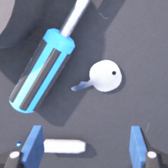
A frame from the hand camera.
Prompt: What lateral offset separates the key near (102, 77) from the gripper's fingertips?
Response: 1.2 cm to the right

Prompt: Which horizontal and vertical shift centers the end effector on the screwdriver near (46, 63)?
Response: 3.2 cm to the left / 4.3 cm up

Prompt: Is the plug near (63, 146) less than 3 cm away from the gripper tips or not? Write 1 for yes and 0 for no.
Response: 0

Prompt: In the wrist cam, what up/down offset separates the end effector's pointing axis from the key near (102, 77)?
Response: 2.5 cm up

